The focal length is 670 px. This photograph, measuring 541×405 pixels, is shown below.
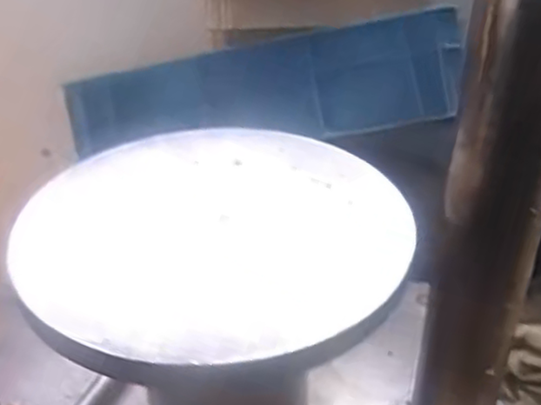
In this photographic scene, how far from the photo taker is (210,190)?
0.482 metres

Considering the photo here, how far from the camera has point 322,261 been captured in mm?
417

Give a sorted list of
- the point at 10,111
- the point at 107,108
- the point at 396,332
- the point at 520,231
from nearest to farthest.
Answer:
the point at 520,231
the point at 396,332
the point at 107,108
the point at 10,111

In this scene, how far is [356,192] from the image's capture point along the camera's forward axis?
481mm

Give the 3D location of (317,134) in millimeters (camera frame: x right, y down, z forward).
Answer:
(49, -71, 694)

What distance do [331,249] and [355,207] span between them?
0.051m

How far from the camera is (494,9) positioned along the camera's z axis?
355mm

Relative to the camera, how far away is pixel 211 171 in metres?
0.501

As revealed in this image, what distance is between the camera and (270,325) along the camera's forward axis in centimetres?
36.9

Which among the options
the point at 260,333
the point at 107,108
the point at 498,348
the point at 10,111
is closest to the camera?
the point at 260,333

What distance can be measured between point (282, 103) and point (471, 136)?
12.76 inches

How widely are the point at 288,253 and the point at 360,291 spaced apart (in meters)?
0.056

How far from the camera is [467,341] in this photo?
0.457 m

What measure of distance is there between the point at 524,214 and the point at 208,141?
0.828 ft

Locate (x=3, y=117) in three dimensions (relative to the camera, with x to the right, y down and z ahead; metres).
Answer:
(-0.407, -0.129, 1.032)

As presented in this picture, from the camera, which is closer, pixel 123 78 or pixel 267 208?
pixel 267 208

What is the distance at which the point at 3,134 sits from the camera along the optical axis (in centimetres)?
104.6

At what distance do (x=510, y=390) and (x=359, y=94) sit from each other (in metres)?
0.332

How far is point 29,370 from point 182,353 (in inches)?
11.59

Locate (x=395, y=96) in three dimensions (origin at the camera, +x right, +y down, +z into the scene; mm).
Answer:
(125, -107, 669)

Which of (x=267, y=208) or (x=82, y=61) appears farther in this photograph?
(x=82, y=61)

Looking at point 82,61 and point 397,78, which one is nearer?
point 397,78

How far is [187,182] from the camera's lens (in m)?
0.489
